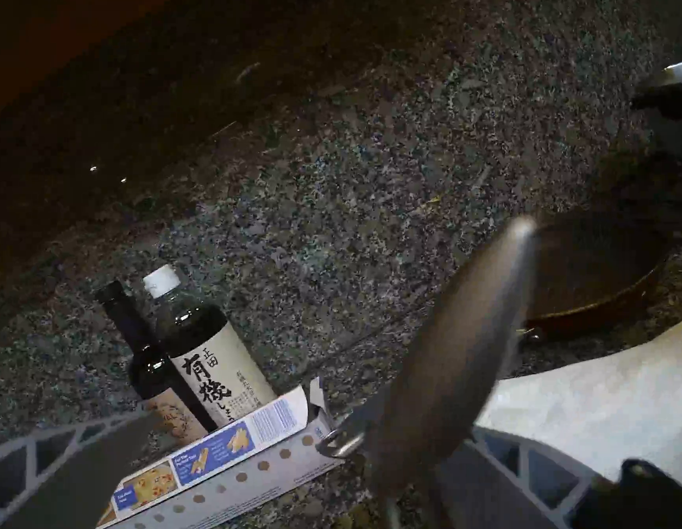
In this image, the depth of pixel 357,479 is roughly 10.8 inches.
In this image, the depth of pixel 594,98 is roughly 21.7 inches.
Checking pixel 296,508 against pixel 335,441, the one with less depth is pixel 335,441.
From where the picture was taken, pixel 356,162 is about 18.3 inches away.
Pixel 407,510 appears at a camera distance of 9.1 inches.
The depth of pixel 237,513 is 11.0 inches.
